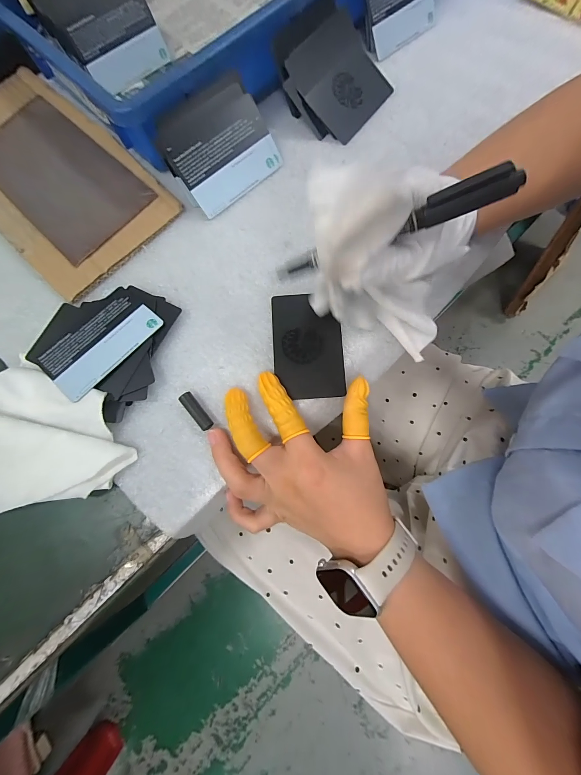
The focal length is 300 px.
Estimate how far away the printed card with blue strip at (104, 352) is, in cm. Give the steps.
Opposite edges: (54, 385), (144, 303)
Real size ≈ 9.3 cm
Size in the image = √((144 − 54)² + (385 − 303)²) = 122 px
Distance = focal length × real size / size in the image = 300 × 9.3 / 122 = 22.9 cm
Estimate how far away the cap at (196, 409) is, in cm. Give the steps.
Opposite edges: (183, 394), (210, 429)
Real size ≈ 3.3 cm
Size in the image = √((210 − 183)² + (429 − 394)²) = 44 px
Distance = focal length × real size / size in the image = 300 × 3.3 / 44 = 22.5 cm
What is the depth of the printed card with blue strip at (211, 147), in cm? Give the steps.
Opposite edges: (186, 100), (252, 188)
Real size ≈ 9.6 cm
Size in the image = √((252 − 186)² + (188 − 100)²) = 110 px
Distance = focal length × real size / size in the image = 300 × 9.6 / 110 = 26.2 cm
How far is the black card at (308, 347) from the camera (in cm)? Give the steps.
Opposite edges: (308, 294), (308, 399)
Real size ≈ 8.2 cm
Size in the image = 399 − 294 = 105 px
Distance = focal length × real size / size in the image = 300 × 8.2 / 105 = 23.4 cm
